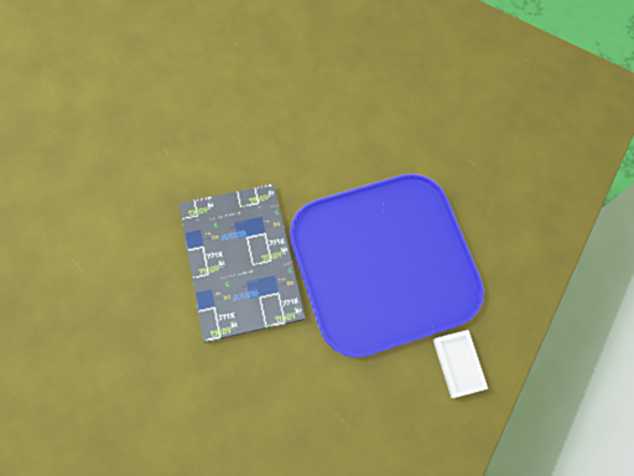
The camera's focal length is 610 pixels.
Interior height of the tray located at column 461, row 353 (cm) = 0.8
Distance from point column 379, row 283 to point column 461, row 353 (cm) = 13.8
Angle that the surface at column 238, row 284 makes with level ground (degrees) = 0
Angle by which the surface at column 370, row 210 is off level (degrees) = 0
